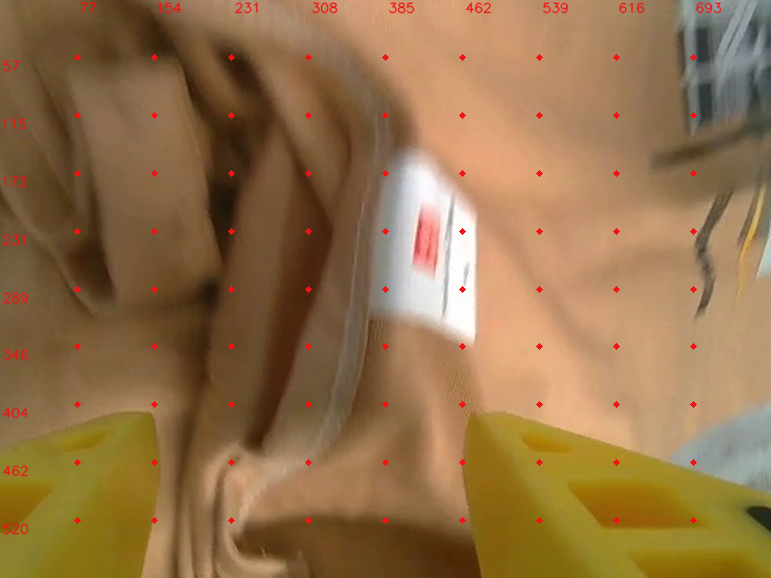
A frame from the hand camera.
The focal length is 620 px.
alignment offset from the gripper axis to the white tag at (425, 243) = Right 2 centimetres, up 2 centimetres.
